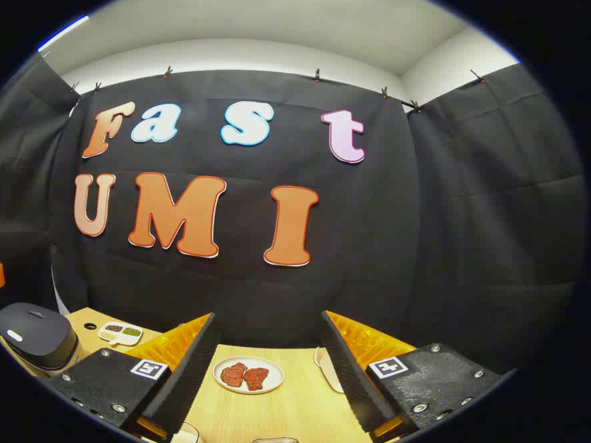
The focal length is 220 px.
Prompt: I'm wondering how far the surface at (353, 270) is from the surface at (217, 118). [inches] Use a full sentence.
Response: The actual distance between the surface at (217, 118) and the surface at (353, 270) is close to 33.2in.

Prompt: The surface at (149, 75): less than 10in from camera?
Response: no

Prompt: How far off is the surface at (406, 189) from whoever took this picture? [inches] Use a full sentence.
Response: Seen from the camera, the surface at (406, 189) lies at a depth of 33.3in.

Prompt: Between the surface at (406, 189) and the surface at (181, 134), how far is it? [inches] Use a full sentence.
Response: The estimated distance from the surface at (406, 189) to the surface at (181, 134) is 37.9in.

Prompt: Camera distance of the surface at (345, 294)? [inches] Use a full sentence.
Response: From where the picture was taken, the surface at (345, 294) is about 30.1in away.

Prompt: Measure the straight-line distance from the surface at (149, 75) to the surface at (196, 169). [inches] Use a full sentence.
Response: The distance of the surface at (149, 75) from the surface at (196, 169) is about 32.5in.

